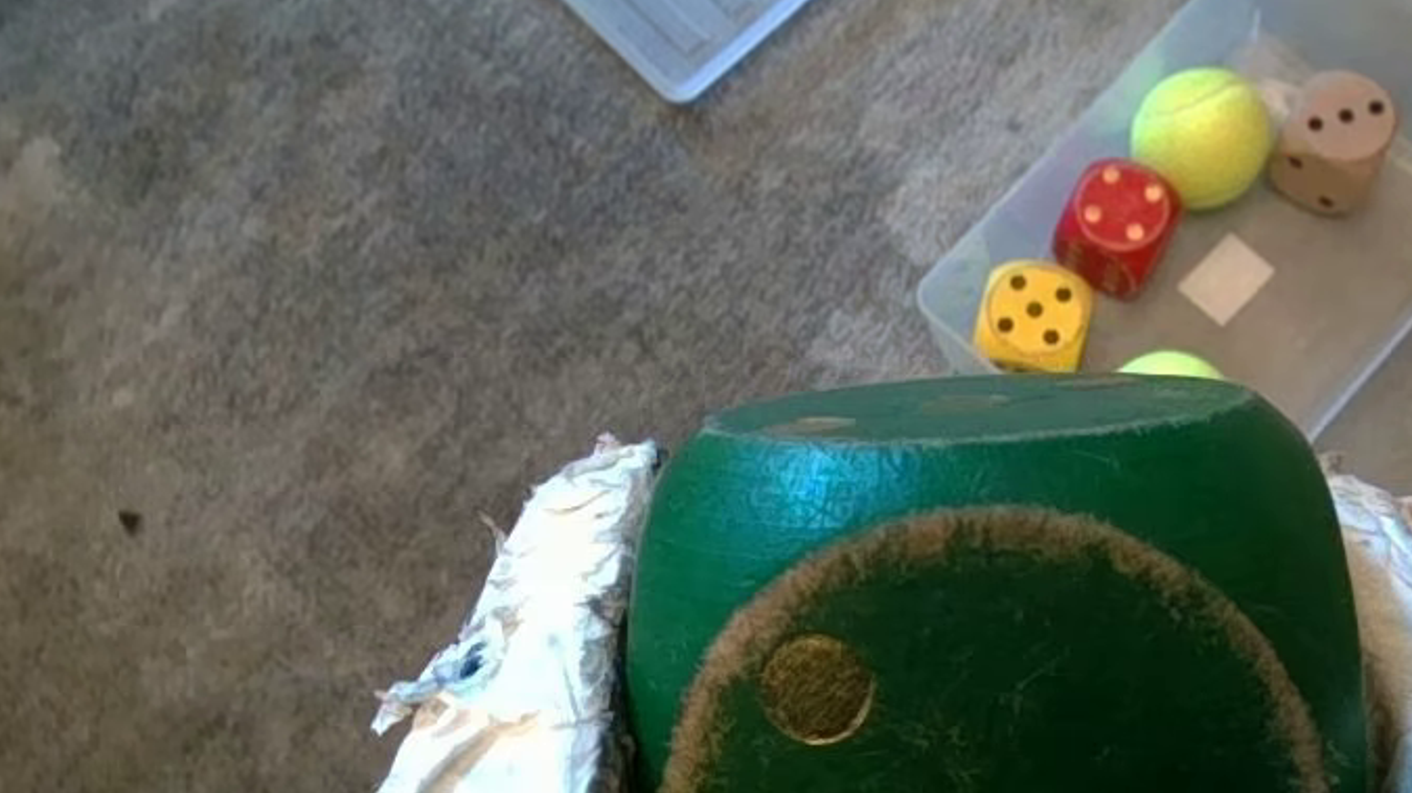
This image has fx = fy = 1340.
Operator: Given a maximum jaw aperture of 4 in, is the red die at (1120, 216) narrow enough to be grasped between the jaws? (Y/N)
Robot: Y.
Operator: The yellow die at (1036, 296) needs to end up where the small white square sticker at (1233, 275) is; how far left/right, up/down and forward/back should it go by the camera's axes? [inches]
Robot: 4.1 in right / 0.8 in up / 1.8 in forward.
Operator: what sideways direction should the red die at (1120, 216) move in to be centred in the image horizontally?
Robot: Left.
